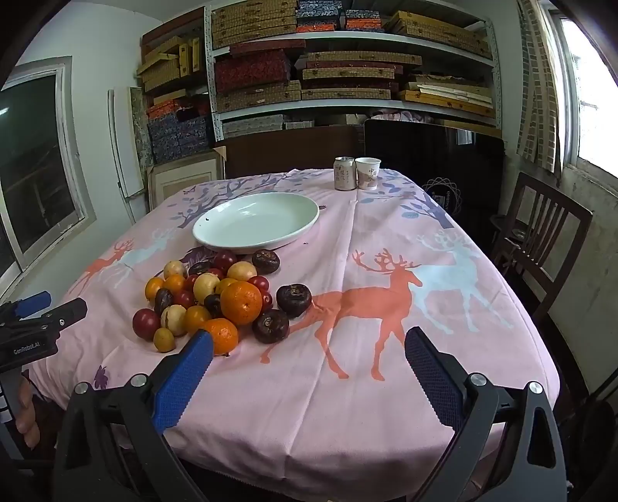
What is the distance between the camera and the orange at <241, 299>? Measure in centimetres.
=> 23.9
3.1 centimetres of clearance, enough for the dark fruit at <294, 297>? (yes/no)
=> No.
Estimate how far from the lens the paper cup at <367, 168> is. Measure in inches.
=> 23.6
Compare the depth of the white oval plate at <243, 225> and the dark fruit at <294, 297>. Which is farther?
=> white oval plate
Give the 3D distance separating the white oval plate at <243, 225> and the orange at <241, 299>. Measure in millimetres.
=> 287
